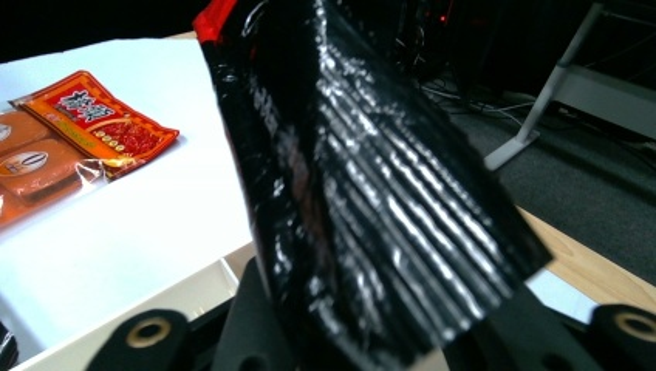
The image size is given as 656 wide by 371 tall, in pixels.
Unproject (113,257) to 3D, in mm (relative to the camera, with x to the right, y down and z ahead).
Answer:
(-167, 55, 261)

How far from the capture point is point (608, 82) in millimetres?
1230

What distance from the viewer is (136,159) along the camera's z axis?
33.3 cm

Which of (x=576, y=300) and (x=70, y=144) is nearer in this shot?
(x=576, y=300)

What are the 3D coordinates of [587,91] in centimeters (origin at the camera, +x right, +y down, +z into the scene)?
(99.9, -36.4, 127.6)

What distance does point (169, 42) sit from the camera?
55.3cm

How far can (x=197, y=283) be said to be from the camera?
202mm

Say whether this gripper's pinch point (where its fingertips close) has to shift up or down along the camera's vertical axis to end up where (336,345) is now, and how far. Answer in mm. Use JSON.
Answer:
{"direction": "down", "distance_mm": 18}

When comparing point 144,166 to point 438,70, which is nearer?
point 144,166

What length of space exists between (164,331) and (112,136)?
14.13 inches

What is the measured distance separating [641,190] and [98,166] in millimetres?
1854

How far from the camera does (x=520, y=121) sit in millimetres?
1674

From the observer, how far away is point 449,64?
6.388 ft

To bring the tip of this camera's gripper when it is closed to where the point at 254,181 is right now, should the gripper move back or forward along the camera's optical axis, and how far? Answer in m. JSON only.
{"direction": "back", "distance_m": 0.040}

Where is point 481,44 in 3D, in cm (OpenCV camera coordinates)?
(69.5, -64.0, 149.3)

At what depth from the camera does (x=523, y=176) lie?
138.9 cm

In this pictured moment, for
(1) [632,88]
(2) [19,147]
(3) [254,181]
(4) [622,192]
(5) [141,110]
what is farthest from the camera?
(4) [622,192]

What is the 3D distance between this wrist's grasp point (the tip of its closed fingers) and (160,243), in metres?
0.22

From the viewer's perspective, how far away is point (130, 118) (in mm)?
388

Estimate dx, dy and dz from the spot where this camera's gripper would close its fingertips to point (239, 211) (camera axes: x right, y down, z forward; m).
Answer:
(-0.088, 0.014, 0.191)

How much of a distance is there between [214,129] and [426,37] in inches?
67.62

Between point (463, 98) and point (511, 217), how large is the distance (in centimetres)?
186.5

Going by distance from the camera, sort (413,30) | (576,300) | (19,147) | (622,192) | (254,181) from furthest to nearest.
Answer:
(413,30) → (622,192) → (19,147) → (576,300) → (254,181)

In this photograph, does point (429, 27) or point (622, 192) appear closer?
point (622, 192)

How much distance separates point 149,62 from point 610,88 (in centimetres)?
151.3

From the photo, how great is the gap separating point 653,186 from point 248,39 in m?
1.93

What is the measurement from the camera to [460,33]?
180.2 cm
